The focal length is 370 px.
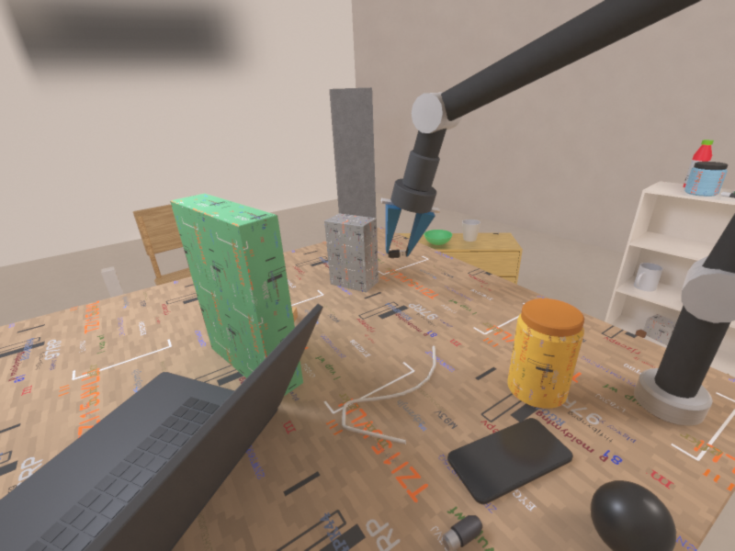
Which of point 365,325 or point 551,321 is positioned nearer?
point 551,321

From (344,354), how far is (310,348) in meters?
0.065

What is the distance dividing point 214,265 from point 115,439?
0.261m

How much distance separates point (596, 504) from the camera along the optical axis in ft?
1.164

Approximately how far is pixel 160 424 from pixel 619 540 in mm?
542

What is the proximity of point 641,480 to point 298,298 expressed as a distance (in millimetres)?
649

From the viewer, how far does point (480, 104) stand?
0.553 m

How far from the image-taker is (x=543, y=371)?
0.487m

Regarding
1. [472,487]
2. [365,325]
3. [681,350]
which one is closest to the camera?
[472,487]

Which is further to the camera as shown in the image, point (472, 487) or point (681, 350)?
point (681, 350)

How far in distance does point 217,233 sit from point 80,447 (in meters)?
0.330

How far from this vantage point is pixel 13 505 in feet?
1.351

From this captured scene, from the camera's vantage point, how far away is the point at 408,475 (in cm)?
43.8

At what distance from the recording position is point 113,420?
51.7 cm

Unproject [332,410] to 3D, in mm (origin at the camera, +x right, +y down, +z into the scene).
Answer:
(-51, 195, 533)

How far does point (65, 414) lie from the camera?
1.793 feet

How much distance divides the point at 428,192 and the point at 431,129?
0.113 meters

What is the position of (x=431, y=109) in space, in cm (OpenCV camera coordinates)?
(10.2, -26.5, 58.9)

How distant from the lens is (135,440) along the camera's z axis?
48.5 cm

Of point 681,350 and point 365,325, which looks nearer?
point 681,350

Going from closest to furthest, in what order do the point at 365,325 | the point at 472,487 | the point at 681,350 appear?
the point at 472,487
the point at 681,350
the point at 365,325

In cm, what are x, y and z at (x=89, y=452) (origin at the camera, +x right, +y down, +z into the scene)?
(-35.6, 22.6, 47.1)

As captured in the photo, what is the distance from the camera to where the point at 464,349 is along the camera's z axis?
2.115 ft
